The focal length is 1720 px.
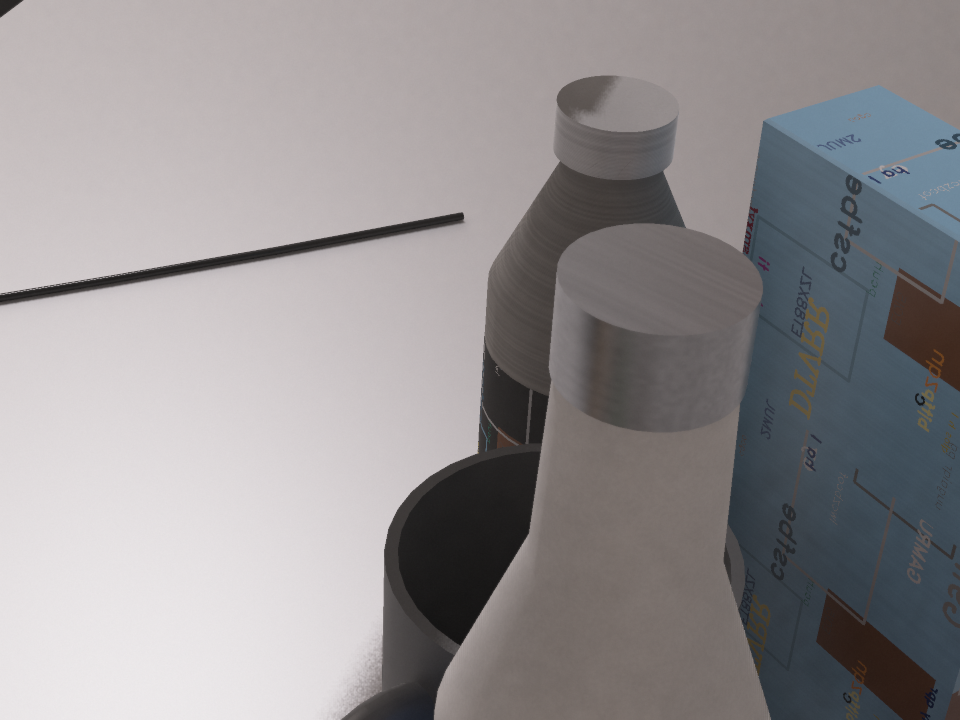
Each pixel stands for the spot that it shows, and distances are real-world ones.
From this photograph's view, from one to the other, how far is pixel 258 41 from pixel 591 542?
616 millimetres

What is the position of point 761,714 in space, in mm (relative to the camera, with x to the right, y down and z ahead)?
(48, 61, 294)

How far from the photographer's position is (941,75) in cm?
84.0

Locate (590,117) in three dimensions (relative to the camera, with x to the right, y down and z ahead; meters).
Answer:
(0.026, -0.058, 0.411)

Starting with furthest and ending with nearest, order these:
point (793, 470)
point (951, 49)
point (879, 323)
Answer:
point (951, 49), point (793, 470), point (879, 323)

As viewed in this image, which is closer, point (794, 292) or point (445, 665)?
point (445, 665)

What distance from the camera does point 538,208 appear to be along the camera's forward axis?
432 millimetres

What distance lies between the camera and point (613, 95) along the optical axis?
16.59 inches

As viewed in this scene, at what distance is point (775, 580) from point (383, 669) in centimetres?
11.3

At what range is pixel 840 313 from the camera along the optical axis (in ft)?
1.29

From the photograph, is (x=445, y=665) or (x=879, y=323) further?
(x=879, y=323)

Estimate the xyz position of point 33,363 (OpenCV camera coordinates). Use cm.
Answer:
(-16.0, 0.1, 61.4)

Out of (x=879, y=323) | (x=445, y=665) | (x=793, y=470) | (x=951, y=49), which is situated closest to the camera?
(x=445, y=665)

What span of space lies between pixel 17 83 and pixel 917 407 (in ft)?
1.74

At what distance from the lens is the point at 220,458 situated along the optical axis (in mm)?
575

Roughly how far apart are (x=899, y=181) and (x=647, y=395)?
0.507 feet

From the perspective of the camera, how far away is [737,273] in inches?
9.89

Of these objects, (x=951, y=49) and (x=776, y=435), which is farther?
(x=951, y=49)

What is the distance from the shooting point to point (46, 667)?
1.622 ft

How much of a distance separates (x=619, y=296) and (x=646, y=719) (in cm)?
7.2

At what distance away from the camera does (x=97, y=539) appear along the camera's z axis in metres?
0.54

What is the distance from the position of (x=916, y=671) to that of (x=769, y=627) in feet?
0.18

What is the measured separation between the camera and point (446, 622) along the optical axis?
1.413 ft
